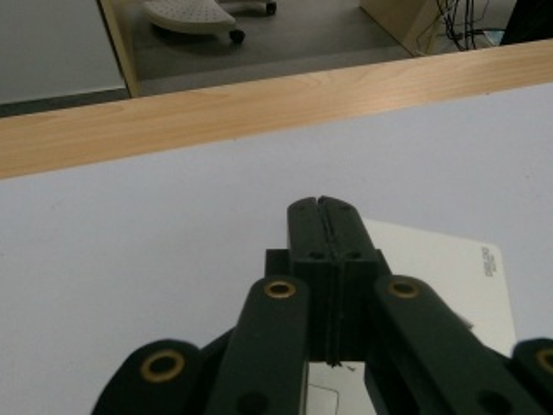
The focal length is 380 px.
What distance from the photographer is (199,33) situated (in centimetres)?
165.8

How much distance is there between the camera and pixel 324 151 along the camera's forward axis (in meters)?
0.241

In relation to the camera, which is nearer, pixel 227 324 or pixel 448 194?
pixel 227 324

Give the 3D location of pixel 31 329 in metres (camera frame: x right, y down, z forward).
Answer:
(-0.105, 0.053, 0.162)

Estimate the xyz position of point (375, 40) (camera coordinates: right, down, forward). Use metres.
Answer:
(0.447, -0.749, 1.673)

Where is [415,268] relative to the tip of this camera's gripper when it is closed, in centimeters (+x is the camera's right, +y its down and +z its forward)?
(4.8, 1.8, 4.3)

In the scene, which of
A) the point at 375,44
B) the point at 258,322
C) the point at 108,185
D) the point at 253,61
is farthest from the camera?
the point at 375,44

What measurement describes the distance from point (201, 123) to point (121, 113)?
65mm

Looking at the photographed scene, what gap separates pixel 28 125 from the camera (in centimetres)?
28.4

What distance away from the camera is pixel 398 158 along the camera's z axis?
239 millimetres

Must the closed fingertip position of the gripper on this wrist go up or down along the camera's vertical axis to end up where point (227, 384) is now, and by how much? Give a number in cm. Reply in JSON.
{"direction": "down", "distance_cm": 1.7}

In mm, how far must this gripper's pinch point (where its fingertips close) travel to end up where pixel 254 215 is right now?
95

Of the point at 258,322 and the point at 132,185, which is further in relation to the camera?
the point at 132,185

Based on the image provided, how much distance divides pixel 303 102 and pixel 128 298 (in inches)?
8.21

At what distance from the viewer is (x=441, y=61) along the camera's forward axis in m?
0.359

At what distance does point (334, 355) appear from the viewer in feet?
0.267

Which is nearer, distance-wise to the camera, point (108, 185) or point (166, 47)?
point (108, 185)

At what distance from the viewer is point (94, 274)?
0.590 feet

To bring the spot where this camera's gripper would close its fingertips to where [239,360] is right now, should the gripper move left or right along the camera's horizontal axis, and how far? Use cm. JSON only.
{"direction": "left", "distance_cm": 1.6}

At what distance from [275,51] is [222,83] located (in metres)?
0.329

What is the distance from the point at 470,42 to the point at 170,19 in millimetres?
1267

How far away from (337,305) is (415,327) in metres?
0.020

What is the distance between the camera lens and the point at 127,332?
0.162 m

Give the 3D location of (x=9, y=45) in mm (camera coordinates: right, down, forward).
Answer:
(-760, -461, 1068)

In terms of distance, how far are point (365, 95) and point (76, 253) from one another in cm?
24.9

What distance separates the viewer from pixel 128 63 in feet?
3.984

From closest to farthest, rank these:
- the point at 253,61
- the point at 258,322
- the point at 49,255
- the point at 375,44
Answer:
1. the point at 258,322
2. the point at 49,255
3. the point at 253,61
4. the point at 375,44
